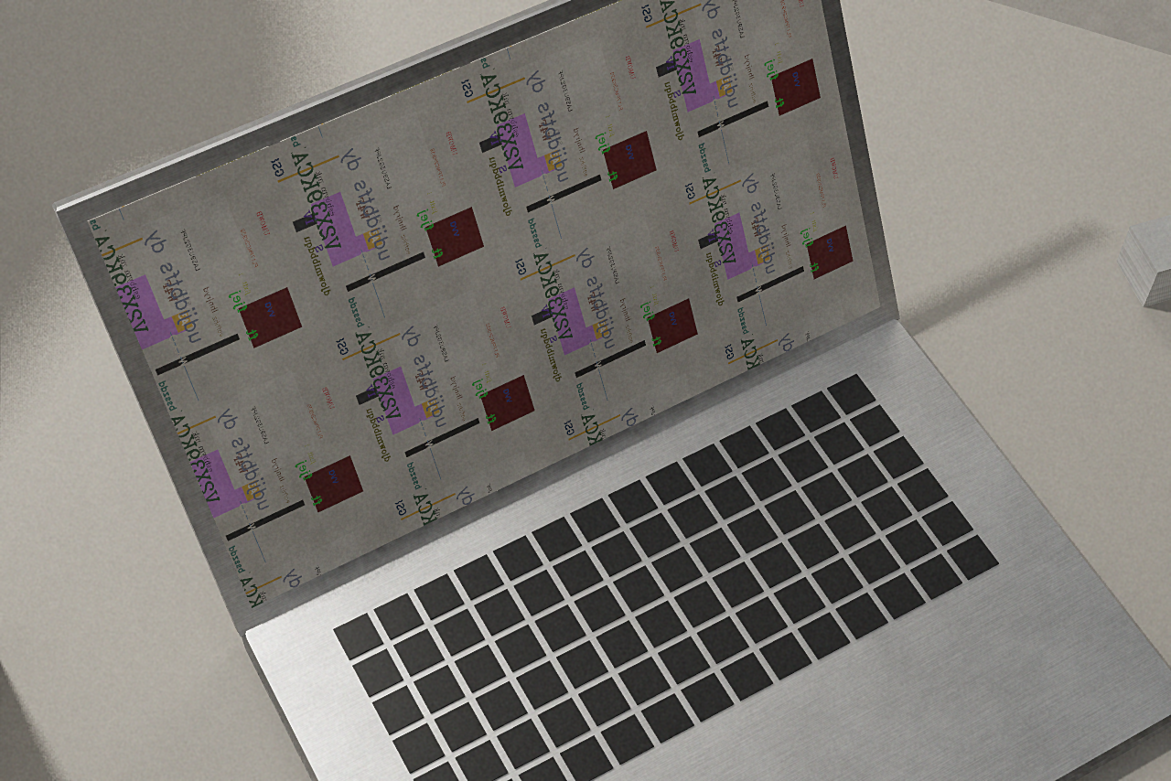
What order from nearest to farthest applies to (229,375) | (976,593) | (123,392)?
1. (229,375)
2. (976,593)
3. (123,392)

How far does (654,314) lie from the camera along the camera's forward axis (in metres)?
0.845

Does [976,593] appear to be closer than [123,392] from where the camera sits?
Yes

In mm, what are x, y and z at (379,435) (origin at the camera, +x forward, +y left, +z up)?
(809, 86, -19)

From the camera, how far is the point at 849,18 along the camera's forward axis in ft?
3.346

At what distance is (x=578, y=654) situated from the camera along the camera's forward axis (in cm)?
81.2

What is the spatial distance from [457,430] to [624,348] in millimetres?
82

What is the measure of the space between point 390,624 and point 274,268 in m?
0.162

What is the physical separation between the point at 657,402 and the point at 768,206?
0.099m

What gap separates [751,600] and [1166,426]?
21.6 cm

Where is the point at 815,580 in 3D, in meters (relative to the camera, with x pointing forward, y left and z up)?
(0.830, -0.098, -0.081)

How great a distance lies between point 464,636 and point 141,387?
0.562ft

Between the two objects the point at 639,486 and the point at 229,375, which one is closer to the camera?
the point at 229,375

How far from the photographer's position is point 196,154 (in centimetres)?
73.0

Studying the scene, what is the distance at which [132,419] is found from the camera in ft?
2.918

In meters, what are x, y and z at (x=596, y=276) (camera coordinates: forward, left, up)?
(0.825, -0.004, 0.048)

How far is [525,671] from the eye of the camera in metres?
0.809

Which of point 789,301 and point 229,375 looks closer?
point 229,375

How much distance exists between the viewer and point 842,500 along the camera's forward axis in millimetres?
850

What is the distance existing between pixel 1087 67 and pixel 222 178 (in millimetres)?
484

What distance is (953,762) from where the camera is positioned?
30.97 inches

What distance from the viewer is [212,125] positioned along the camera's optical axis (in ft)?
3.224

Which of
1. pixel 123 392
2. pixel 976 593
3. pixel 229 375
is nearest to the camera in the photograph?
pixel 229 375
